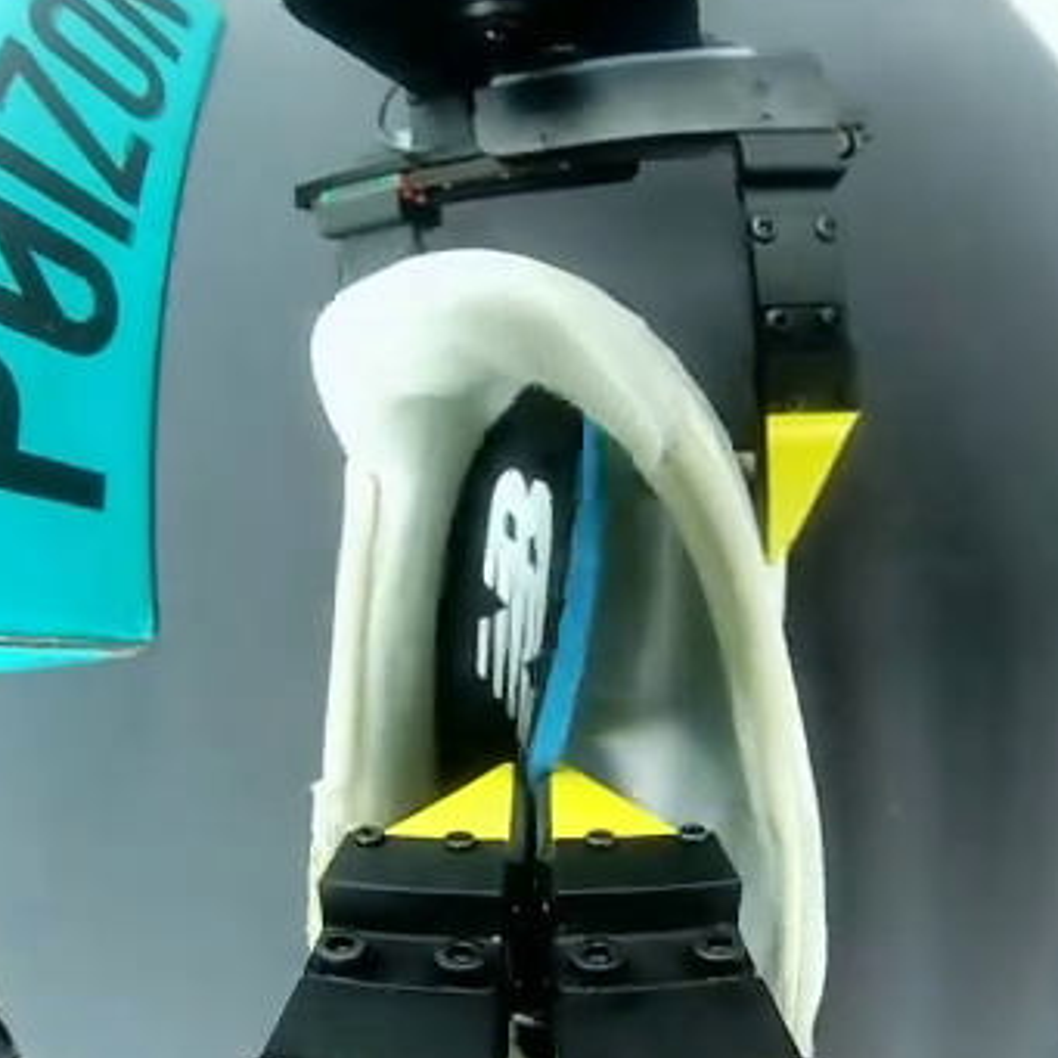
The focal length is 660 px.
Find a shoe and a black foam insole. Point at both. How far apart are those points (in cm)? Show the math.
Shoe: at (653, 653), depth ≈ 14.0 cm
Black foam insole: at (516, 497), depth ≈ 12.4 cm
Offset across the image ≈ 4.4 cm
Depth offset = 14.0 - 12.4 = 1.6 cm
Total distance = √(offset across the image² + depth offset²) = √(4.4² + 1.6²) = 4.7 cm
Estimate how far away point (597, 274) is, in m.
0.196
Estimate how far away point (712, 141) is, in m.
0.114
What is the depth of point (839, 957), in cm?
14.2
